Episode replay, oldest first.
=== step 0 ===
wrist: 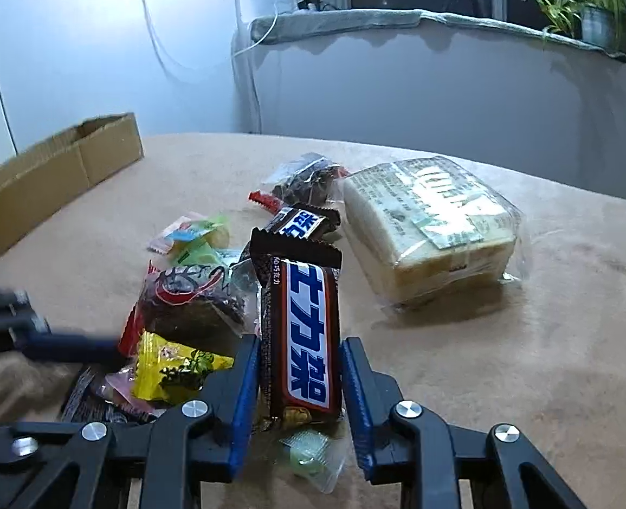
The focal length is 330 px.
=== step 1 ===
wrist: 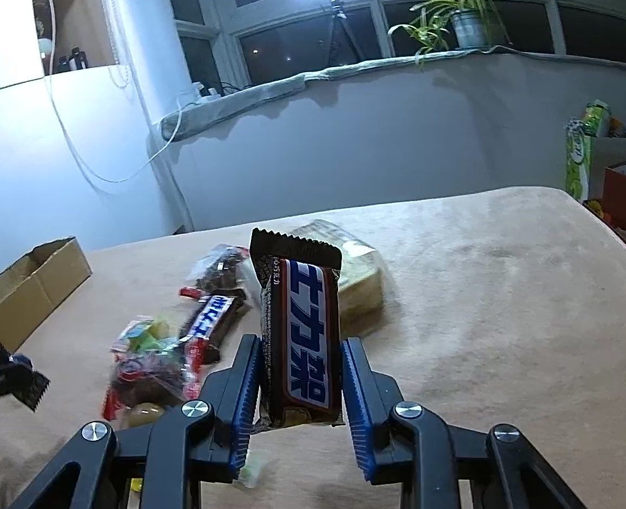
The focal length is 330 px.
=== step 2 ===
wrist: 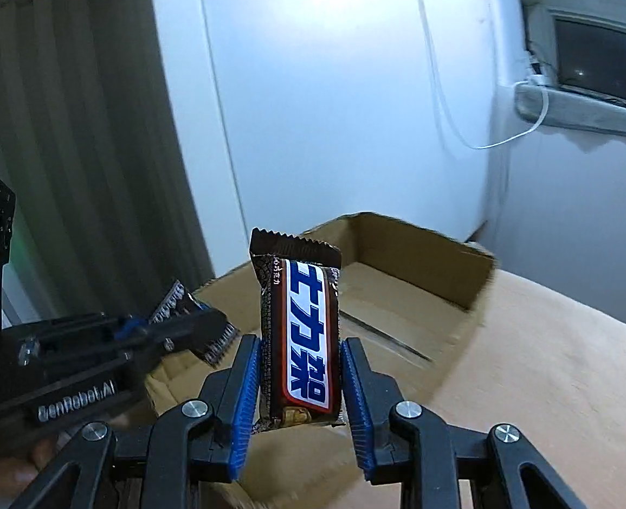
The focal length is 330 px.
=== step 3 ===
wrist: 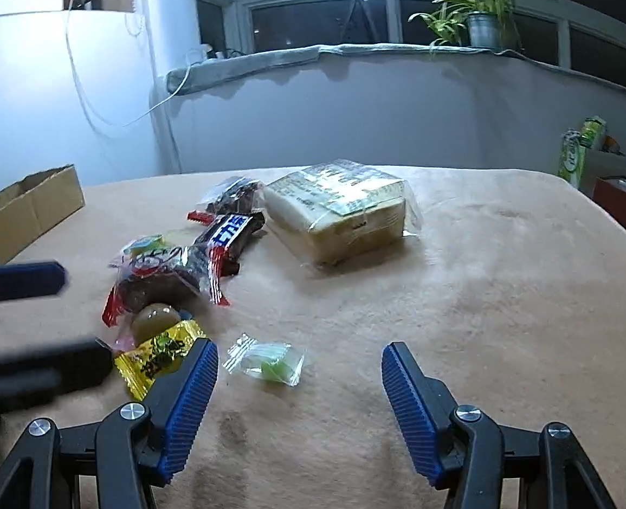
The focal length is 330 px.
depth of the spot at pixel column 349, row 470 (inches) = 3.9
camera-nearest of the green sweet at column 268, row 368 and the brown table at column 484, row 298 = green sweet
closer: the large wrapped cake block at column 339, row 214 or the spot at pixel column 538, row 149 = large wrapped cake block at column 339, row 214
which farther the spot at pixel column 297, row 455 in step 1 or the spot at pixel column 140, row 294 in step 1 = spot at pixel column 140, row 294 in step 1
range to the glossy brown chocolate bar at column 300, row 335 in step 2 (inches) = 4.3
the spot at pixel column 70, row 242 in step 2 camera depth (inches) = 11.3
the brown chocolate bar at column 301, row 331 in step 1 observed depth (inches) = 4.3
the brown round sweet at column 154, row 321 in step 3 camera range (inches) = 6.1
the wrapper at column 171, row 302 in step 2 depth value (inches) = 6.5
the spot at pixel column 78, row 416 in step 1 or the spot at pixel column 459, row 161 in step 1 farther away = spot at pixel column 459, row 161 in step 1
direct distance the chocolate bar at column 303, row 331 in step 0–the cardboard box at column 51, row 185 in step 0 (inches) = 13.6
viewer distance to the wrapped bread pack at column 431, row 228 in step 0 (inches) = 6.6
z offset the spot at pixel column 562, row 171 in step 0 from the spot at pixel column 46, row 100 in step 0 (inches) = 9.3
